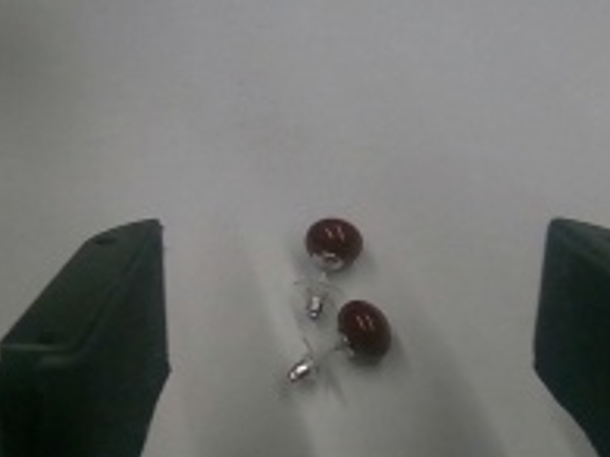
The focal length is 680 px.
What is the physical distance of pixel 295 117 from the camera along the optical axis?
16.3 cm

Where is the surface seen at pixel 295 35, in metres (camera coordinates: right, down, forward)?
(-0.003, -0.051, 0.180)

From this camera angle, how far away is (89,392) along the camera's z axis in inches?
2.56

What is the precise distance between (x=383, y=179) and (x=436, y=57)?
0.140 feet

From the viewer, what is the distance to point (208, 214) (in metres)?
0.147

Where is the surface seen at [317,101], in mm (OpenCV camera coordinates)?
(3, -31, 166)

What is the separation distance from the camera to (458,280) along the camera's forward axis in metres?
0.136

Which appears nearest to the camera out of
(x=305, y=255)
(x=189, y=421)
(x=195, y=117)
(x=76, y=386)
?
(x=76, y=386)

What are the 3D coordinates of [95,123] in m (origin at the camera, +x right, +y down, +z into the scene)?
(-0.051, -0.026, 0.163)

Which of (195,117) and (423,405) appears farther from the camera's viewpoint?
(195,117)

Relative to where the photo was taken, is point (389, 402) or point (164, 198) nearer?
point (389, 402)

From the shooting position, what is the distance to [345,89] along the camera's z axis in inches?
6.61

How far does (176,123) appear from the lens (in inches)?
6.41

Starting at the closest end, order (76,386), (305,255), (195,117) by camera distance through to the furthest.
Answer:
(76,386)
(305,255)
(195,117)

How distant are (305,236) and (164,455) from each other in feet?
0.171

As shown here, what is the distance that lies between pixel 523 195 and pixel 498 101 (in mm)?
28

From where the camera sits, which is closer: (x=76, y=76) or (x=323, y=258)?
(x=323, y=258)

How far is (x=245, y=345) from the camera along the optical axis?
12.9 centimetres

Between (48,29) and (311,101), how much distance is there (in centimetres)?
7.8

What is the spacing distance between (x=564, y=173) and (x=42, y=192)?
11.6 centimetres

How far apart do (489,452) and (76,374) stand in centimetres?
7.9

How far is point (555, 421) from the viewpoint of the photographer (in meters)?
0.119

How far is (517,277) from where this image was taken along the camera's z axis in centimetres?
13.6
